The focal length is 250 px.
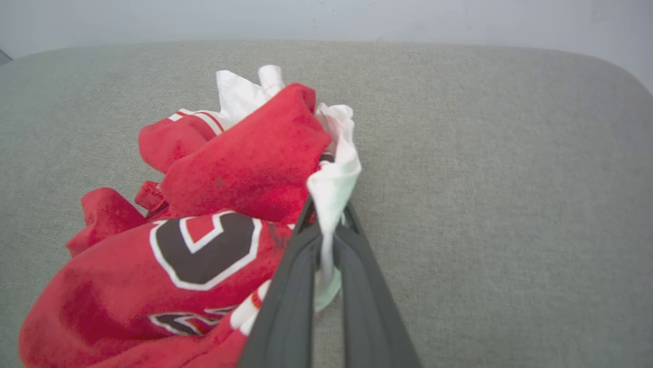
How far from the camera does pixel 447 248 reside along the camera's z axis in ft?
0.615

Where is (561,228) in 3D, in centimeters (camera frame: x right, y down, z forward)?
(18.8, 3.7, 18.9)

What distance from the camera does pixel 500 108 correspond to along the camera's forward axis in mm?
253

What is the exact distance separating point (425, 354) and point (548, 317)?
0.090 m

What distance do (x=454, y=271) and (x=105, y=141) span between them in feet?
1.211

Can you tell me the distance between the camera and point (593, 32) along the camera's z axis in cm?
39.5

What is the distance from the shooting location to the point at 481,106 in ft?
0.835

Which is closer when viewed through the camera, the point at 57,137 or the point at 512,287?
the point at 512,287

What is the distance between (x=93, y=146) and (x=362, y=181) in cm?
29.9

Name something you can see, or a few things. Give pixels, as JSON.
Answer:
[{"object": "garment", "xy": [203, 214]}]

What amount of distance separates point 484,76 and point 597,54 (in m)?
0.366

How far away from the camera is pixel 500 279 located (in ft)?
0.576

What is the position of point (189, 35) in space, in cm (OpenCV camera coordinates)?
(-29.8, -32.1, 53.8)

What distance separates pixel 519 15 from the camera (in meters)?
0.402

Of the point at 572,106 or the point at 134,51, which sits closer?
the point at 572,106

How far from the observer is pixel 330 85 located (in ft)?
0.937

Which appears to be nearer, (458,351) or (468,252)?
(458,351)

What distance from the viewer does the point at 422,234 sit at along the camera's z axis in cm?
19.4
